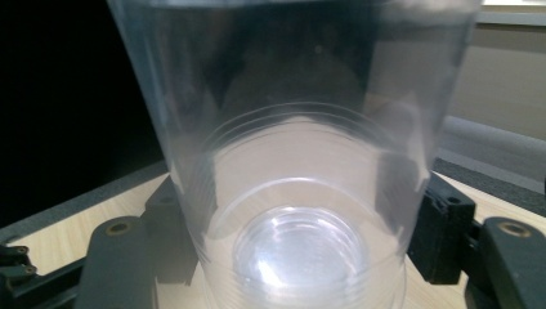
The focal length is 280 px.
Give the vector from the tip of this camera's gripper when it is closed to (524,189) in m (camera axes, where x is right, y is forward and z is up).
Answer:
(1.252, 1.270, -0.165)

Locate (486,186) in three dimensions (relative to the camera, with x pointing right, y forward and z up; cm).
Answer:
(110.5, 142.8, -15.9)

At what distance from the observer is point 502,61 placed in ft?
4.000

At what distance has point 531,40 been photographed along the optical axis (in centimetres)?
112.2

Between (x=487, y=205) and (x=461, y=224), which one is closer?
(x=461, y=224)

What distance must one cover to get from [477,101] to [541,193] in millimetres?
539

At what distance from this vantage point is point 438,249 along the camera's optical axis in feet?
0.241

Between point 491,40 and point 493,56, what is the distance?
7.0cm

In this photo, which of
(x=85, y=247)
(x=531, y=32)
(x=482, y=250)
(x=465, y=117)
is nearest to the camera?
(x=482, y=250)

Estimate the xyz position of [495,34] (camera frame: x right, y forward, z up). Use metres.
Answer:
(0.964, 1.197, 0.523)

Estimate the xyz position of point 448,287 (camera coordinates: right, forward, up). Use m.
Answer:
(0.171, 0.268, -0.128)

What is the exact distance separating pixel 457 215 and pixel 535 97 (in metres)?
1.578

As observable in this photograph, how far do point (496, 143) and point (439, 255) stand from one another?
1750 mm

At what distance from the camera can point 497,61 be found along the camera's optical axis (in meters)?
1.235

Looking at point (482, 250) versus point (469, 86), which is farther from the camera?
point (469, 86)

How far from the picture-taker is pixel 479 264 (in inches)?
2.59

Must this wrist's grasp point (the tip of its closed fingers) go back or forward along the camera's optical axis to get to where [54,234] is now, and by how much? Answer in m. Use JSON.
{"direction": "forward", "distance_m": 0.261}

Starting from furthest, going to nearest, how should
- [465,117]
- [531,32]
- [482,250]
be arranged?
1. [465,117]
2. [531,32]
3. [482,250]

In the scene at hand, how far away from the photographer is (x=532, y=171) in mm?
1357

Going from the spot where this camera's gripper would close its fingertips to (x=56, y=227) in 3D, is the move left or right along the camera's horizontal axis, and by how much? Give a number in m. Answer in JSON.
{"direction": "left", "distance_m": 0.310}

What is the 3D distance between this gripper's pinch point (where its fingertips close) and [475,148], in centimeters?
179.5

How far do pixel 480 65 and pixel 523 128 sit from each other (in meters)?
0.346

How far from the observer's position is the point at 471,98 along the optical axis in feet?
4.531

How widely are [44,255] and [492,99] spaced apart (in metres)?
1.692

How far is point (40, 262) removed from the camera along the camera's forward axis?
0.337m

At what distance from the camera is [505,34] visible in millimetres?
1172
